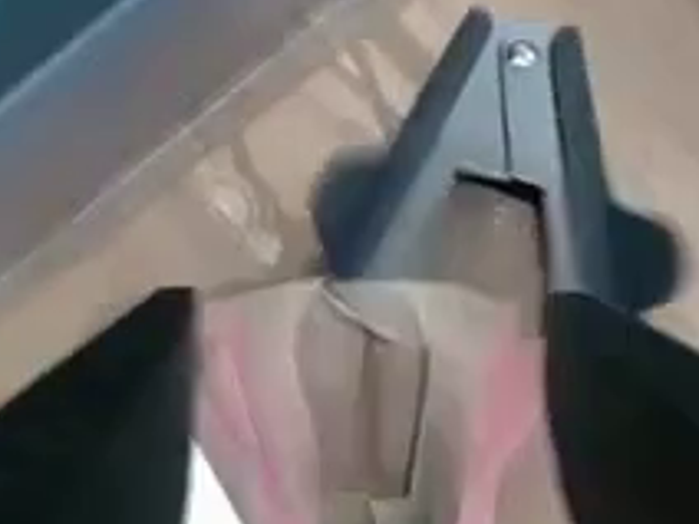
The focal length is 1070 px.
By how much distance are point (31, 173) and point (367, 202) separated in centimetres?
5.7

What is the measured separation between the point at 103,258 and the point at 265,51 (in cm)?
4.4

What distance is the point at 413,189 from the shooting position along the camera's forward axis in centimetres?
15.2

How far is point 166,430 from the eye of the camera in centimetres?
8.7

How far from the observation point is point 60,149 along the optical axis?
170mm

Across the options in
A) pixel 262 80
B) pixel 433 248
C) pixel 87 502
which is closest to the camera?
pixel 87 502

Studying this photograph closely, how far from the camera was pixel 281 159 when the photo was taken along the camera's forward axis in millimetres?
176

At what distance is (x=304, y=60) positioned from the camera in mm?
175

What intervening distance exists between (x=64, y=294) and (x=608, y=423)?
0.110m

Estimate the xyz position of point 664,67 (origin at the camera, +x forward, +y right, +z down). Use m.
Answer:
(0.174, 0.050, -0.032)

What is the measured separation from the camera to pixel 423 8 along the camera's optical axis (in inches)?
6.87

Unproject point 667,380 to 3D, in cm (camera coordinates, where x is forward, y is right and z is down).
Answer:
(8.6, 2.4, 0.9)

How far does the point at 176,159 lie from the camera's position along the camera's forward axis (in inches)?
6.98

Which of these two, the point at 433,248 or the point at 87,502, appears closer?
the point at 87,502

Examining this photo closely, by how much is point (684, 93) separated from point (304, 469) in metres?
0.091

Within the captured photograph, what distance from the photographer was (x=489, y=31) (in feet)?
0.527

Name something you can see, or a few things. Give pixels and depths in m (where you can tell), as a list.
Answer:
- pink staple remover (364,439)
- black staple remover (509,159): 0.158 m
